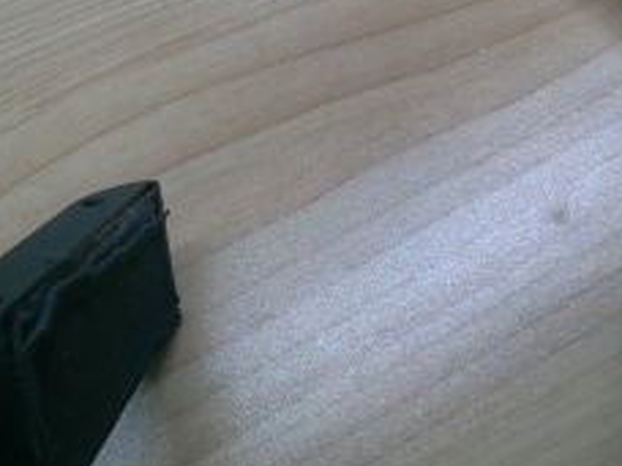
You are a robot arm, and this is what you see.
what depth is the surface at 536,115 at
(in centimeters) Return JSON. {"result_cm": 11.3}
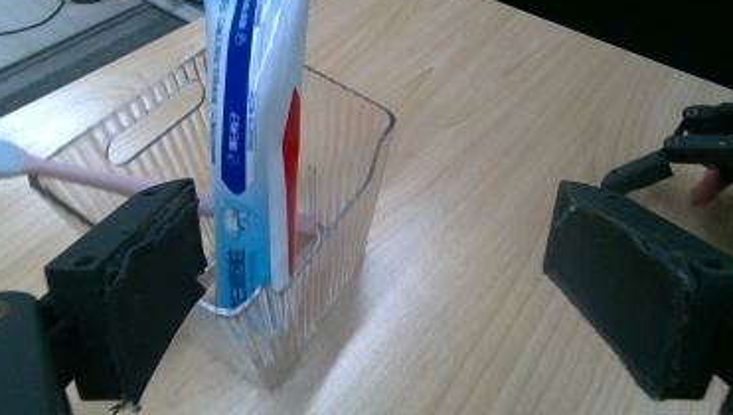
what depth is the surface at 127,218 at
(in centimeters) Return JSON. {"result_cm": 7.7}
